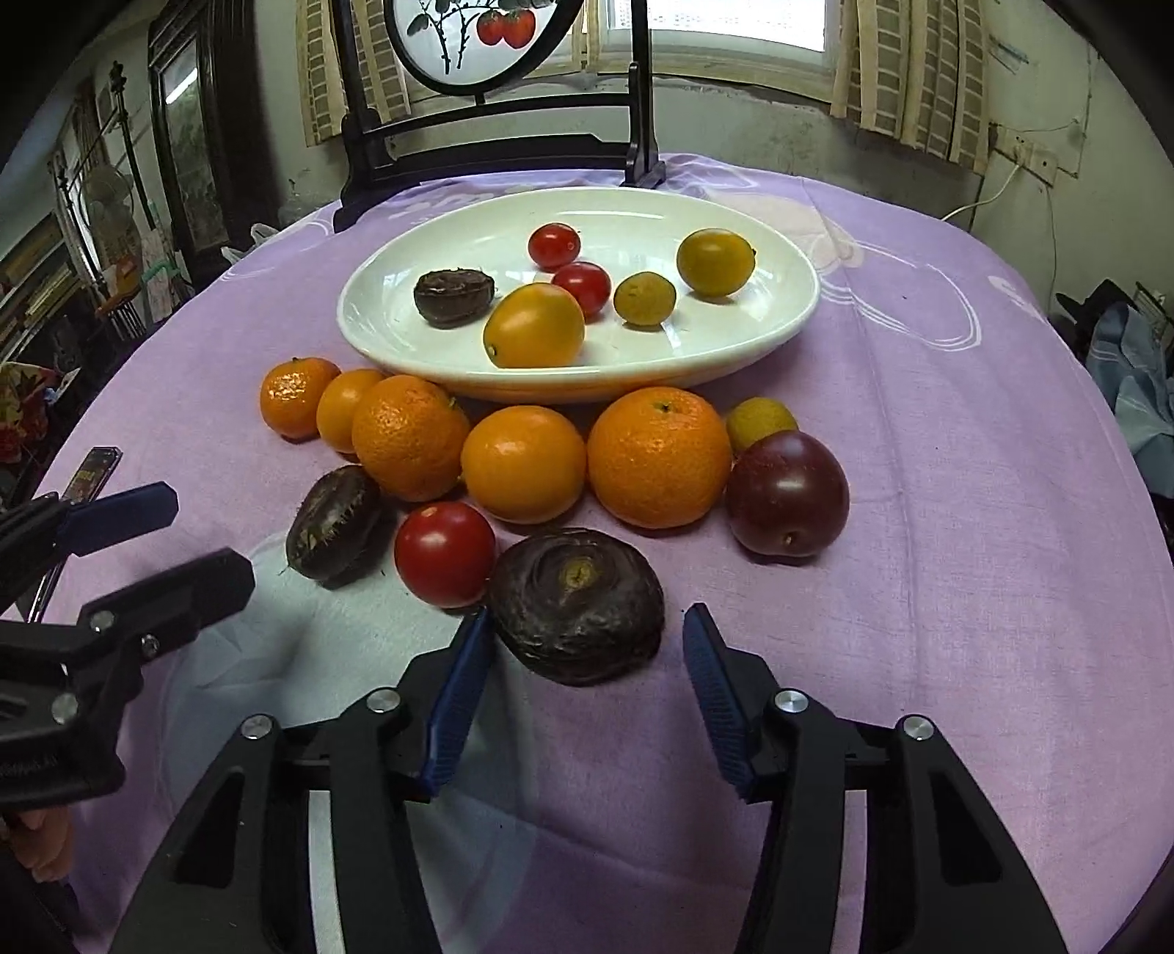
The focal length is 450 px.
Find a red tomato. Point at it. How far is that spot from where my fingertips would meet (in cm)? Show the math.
Where the fingertips would meet: pixel (593, 624), depth ≈ 12.9 cm
Red tomato: pixel (446, 548), depth ≈ 11.6 cm
Forward = object depth − fingertip depth = 11.6 − 12.9 = -1.3 cm
Right of the fingertips ≈ -3.9 cm
Down from the fingertips ≈ -2.4 cm
Total distance = √(forward² + right² + down²) = √((-1.3)² + (-3.9)² + (-2.4)²) = 4.8 cm
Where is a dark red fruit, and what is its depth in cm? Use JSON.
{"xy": [789, 488], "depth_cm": 11.8}
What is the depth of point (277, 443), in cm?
18.1
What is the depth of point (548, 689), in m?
0.115
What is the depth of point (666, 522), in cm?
13.5
